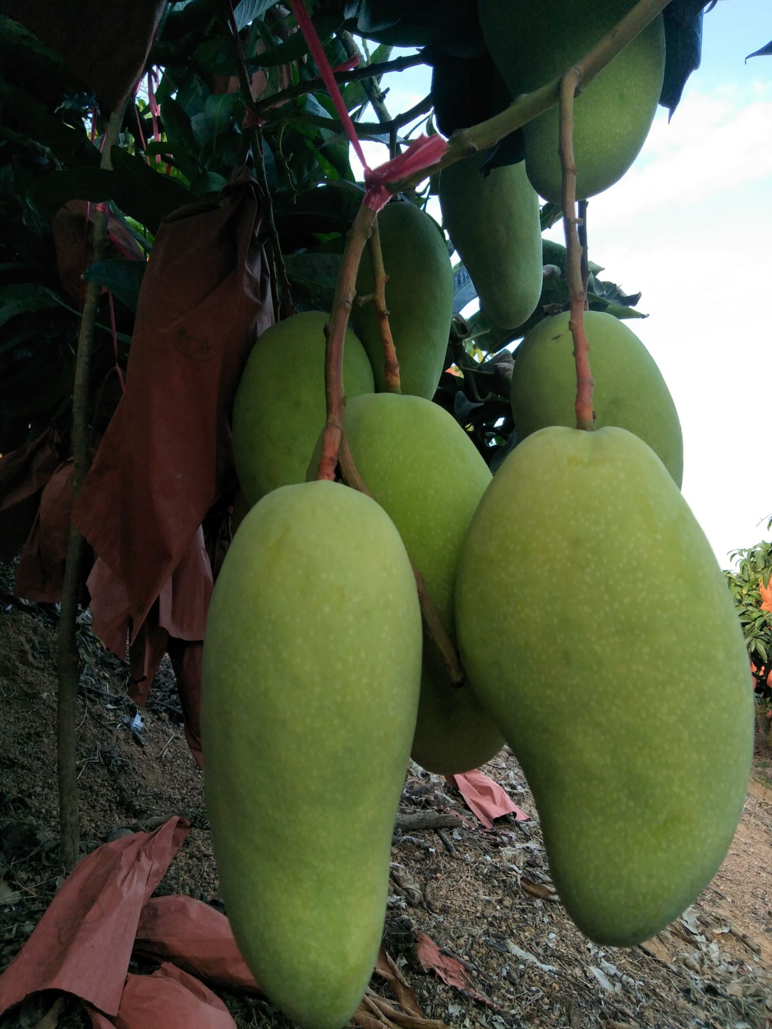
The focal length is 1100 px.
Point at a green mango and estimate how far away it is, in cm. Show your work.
Position in the image: (608, 674)
Edge pixels: (559, 427), (662, 925)
Apparent size = sqrt((662 - 559)^2 + (925 - 427)^2) = 509 px
Actual size ≈ 17.5 cm
Distance = focal length * actual size / apparent size = 1100 * 17.5 / 509 = 37.8 cm
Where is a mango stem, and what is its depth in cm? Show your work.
Position in the image: (337, 414)
Edge pixels: (357, 212), (456, 685)
Apparent size = sqrt((456 - 357)^2 + (685 - 212)^2) = 483 px
Actual size ≈ 18.3 cm
Distance = focal length * actual size / apparent size = 1100 * 18.3 / 483 = 41.7 cm
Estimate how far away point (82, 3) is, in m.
0.463
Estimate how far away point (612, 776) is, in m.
0.374
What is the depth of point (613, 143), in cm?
46.4
